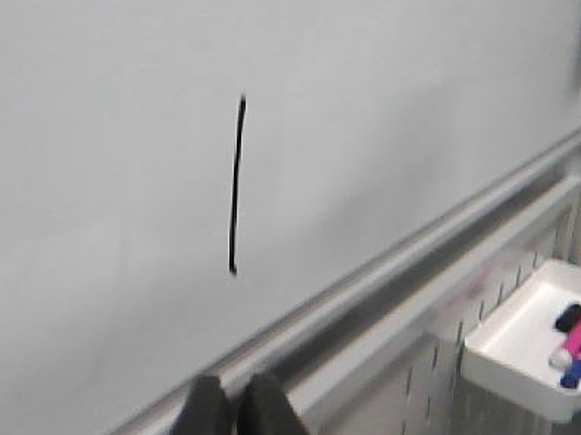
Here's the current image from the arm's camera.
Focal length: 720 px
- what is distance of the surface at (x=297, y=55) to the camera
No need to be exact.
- ~0.27 metres
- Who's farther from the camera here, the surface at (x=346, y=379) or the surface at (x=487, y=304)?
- the surface at (x=487, y=304)
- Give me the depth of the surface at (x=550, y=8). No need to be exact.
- ~0.49 metres
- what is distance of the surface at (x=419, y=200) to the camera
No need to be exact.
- ~0.40 metres
